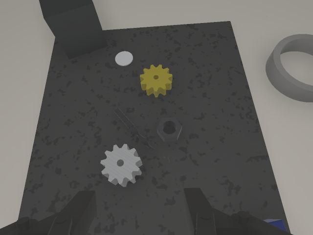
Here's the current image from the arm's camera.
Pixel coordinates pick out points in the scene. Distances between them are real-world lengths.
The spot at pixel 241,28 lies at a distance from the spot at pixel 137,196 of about 11.3 inches.
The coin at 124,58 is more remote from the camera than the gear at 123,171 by 3.6 inches.
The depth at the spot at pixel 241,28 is 12.9 inches.
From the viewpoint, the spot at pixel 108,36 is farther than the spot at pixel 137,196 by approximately 4.0 inches.
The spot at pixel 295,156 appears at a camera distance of 9.5 inches.
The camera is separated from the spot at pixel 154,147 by 9.8 inches.
